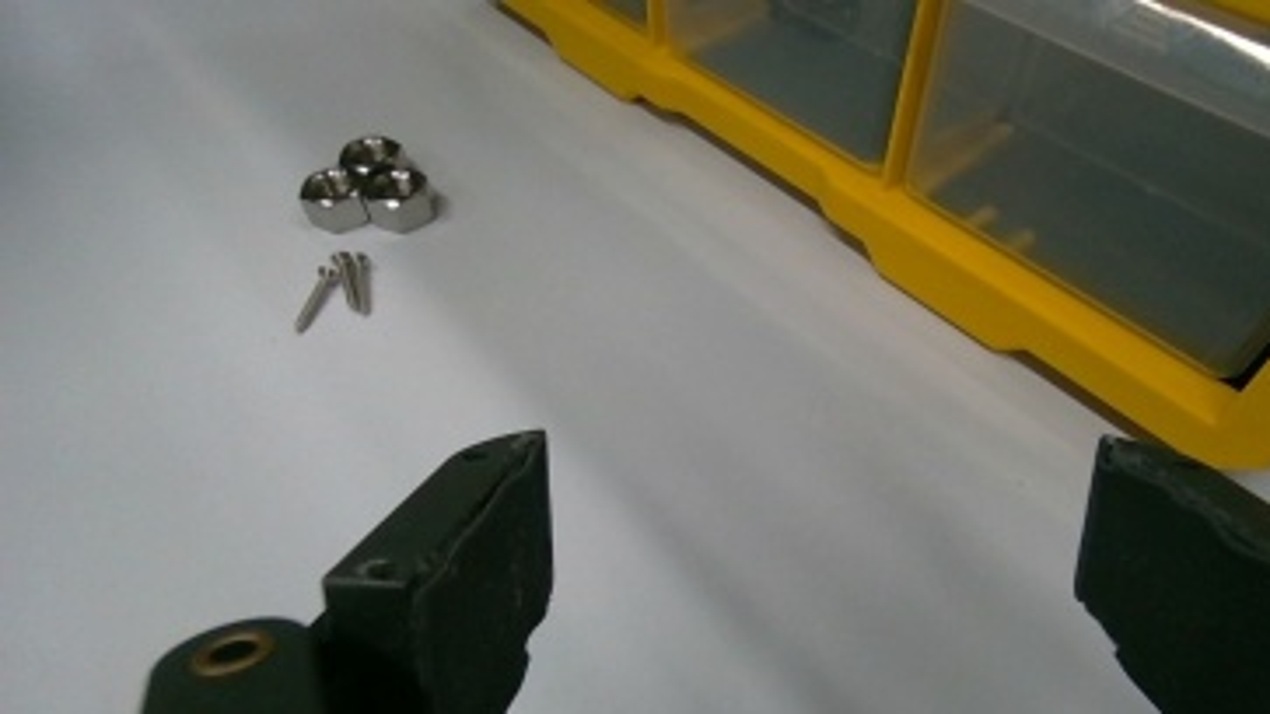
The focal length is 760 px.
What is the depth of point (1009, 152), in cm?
21.4
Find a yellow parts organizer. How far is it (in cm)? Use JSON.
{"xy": [1159, 183], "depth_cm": 18.8}
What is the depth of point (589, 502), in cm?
20.2
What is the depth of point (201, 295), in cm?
24.7
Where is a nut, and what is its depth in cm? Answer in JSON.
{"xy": [400, 194], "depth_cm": 25.9}
